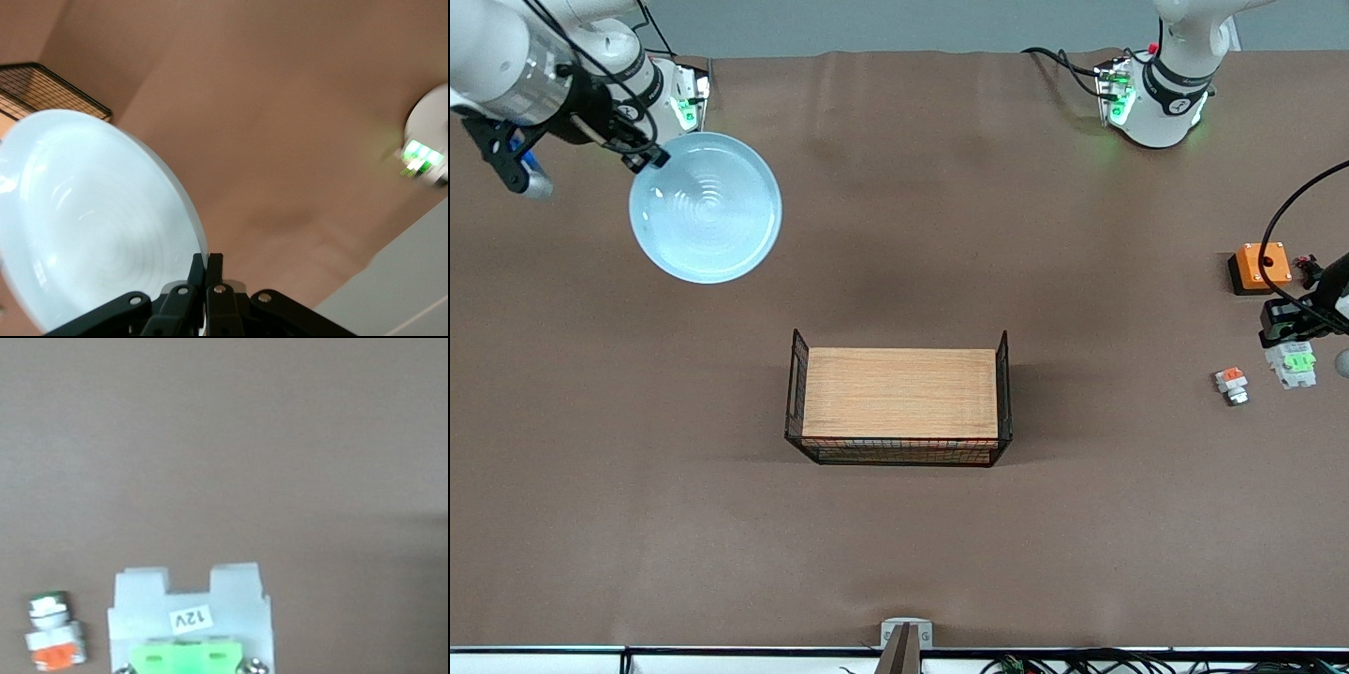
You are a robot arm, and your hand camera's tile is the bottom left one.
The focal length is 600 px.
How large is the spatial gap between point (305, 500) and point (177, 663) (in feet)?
1.310

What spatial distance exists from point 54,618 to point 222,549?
151 millimetres

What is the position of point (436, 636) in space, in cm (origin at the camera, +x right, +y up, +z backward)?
(19.0, -11.6, -51.6)

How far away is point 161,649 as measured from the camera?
12.7 centimetres

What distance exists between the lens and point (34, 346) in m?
0.513

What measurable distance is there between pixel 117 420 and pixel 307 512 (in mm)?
177

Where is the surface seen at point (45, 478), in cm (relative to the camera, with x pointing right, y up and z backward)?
(-15.0, 2.1, -51.3)

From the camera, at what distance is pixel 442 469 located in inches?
20.31

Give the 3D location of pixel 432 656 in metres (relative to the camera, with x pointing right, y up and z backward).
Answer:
(0.186, -0.134, -0.516)

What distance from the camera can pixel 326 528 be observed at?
51.5cm

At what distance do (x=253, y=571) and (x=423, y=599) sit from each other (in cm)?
42.2

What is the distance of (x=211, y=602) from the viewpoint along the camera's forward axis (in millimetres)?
132

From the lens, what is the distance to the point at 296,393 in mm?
515

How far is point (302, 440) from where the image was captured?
51.5 cm

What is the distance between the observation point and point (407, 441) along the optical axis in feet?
1.692

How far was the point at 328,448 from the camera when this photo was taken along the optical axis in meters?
0.515

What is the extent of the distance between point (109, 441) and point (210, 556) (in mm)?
127

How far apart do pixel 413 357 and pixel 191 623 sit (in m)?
0.445
